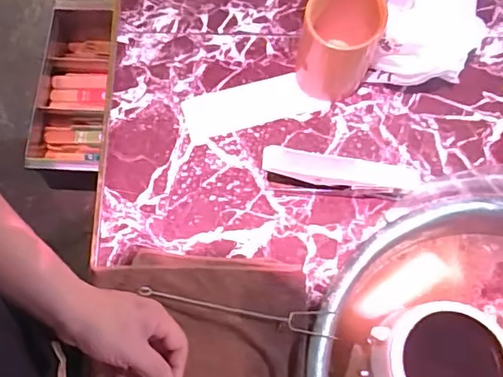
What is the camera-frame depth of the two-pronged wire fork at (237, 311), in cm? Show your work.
Edge pixels: (137, 290), (316, 316)
Real size parallel to the image plane ≈ 19.2 cm
Apparent size = √((316 − 137)² + (316 − 290)²) = 181 px
Focal length ≈ 530 px
Depth = focal length × real size / apparent size = 530 × 19.2 / 181 = 56.2 cm
